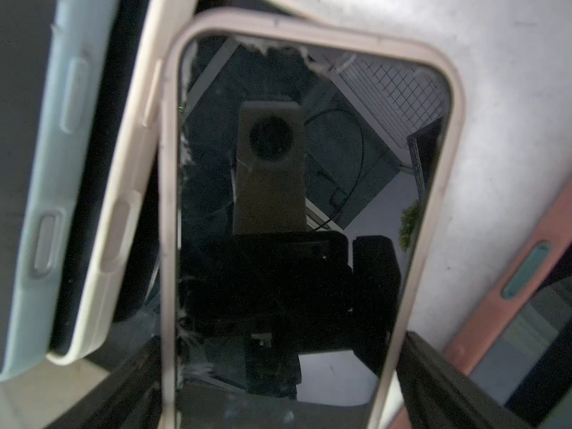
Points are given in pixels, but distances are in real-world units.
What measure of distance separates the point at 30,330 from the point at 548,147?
0.566 ft

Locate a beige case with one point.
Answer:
(277, 186)

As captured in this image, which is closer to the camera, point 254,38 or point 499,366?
point 254,38

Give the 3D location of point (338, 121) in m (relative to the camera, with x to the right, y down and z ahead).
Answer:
(0.017, -0.028, 0.076)

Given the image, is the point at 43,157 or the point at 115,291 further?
the point at 115,291

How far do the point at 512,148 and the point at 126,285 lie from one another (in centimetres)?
14.0

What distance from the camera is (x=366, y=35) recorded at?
0.070 metres

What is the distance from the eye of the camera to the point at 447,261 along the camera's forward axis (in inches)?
3.37

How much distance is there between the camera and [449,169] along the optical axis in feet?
0.254

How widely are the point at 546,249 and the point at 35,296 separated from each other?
0.526 feet

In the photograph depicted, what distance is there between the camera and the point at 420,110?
75 millimetres

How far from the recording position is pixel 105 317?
0.293 feet

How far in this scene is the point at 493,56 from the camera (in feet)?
0.237

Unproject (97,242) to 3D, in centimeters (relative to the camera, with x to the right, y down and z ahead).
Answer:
(-6.0, 0.8, 7.6)

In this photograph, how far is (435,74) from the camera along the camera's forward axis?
72 mm

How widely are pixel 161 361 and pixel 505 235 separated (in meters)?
0.127

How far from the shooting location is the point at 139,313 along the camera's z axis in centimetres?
9.2

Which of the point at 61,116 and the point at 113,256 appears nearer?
the point at 61,116
